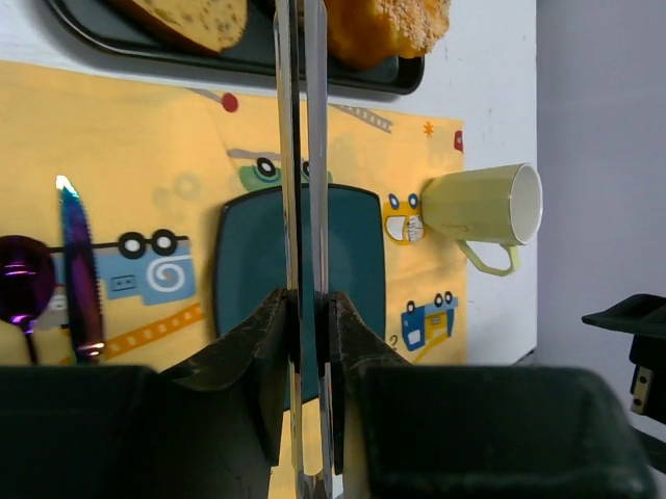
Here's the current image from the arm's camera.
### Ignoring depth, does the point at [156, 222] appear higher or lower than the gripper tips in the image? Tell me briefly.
The point at [156, 222] is higher in the image.

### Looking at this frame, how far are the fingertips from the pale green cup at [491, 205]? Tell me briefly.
31.9 cm in a straight line.

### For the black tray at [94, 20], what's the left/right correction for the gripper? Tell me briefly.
That's 13.6 cm to the left.

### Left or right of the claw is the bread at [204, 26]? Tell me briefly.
Left, judging by the image.

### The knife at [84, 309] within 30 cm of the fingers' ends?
yes

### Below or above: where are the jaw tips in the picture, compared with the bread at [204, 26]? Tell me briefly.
In the picture, the jaw tips are below the bread at [204, 26].

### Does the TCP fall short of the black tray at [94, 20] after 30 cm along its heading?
no

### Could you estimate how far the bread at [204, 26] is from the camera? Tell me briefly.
26.7 cm, roughly.

